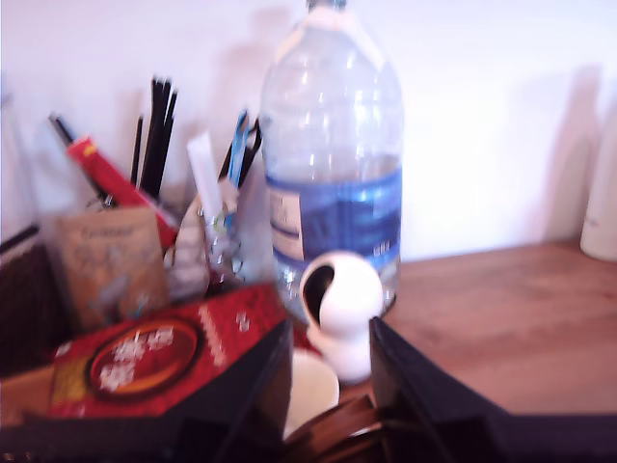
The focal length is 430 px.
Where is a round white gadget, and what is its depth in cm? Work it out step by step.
Position in the image: (341, 293)
Opposite edges: (341, 251), (341, 381)
Size in pixels = 381 − 251 = 130 px
Physical size ≈ 11.7 cm
Depth = focal length × physical size / size in pixels = 430 × 11.7 / 130 = 38.7 cm
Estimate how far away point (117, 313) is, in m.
0.45
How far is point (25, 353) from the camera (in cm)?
44.6
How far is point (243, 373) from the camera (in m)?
0.09
